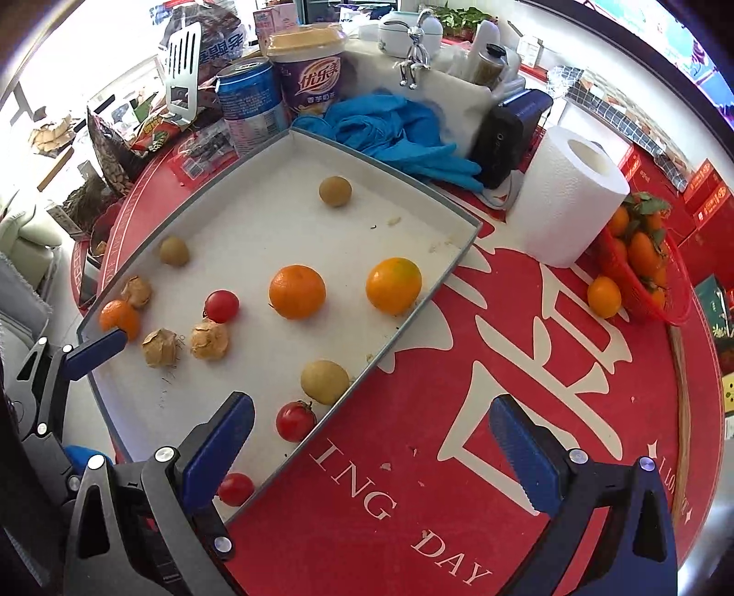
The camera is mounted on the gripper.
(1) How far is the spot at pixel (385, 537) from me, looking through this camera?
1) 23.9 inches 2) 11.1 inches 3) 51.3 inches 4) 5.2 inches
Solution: 4) 5.2 inches
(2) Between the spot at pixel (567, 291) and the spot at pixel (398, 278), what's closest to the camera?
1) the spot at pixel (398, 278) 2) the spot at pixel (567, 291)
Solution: 1) the spot at pixel (398, 278)
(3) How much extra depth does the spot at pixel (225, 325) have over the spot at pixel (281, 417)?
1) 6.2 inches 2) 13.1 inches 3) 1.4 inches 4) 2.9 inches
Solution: 3) 1.4 inches
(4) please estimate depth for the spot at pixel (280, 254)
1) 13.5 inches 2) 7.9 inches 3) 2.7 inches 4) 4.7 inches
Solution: 2) 7.9 inches
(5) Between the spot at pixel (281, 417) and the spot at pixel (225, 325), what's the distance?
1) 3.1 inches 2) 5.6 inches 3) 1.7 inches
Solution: 1) 3.1 inches
